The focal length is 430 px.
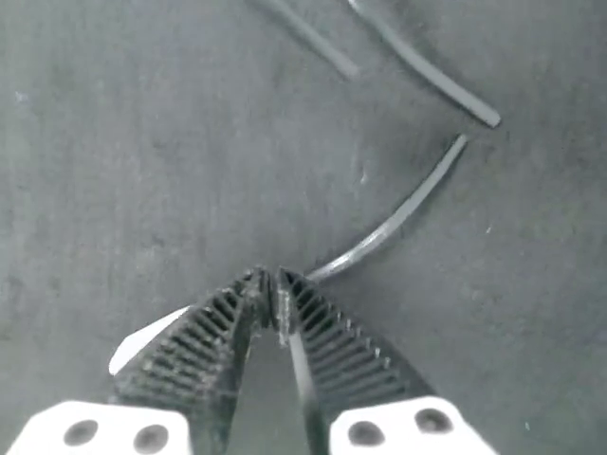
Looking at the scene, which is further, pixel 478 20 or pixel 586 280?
pixel 586 280

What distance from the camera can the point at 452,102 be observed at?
16.2 cm

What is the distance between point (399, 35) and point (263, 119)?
58 millimetres

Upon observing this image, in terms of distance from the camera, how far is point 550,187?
0.171 meters

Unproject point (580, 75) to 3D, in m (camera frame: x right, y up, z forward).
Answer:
(0.103, 0.053, 0.156)

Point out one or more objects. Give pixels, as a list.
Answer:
- thin dark cable [398,217]

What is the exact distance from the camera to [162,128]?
0.171 m

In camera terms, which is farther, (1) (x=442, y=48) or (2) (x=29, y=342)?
(2) (x=29, y=342)

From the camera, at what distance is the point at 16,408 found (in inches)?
8.94

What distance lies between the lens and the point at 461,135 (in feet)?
0.543

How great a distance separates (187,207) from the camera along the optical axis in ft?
0.596

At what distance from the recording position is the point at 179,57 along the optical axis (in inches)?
6.35

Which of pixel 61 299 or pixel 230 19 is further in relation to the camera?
pixel 61 299

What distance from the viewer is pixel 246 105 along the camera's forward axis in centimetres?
16.6

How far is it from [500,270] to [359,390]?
4.86 inches

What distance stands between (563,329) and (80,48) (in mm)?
233

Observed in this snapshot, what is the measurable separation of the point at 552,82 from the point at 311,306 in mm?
123

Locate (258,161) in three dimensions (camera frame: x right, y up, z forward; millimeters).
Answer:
(-16, 24, 173)
